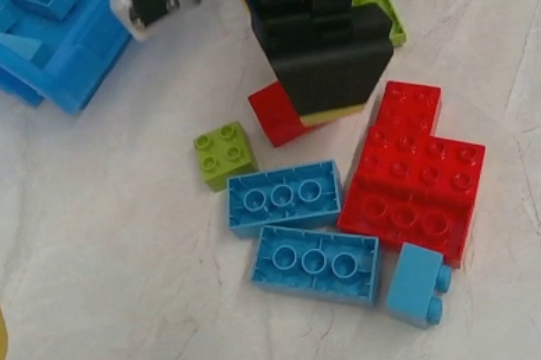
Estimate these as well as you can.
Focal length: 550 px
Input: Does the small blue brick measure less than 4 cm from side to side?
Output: Yes.
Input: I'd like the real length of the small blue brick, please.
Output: Probably 3.5 cm.
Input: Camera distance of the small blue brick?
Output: I'd estimate 25.2 cm.
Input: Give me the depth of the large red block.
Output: I'd estimate 29.1 cm.
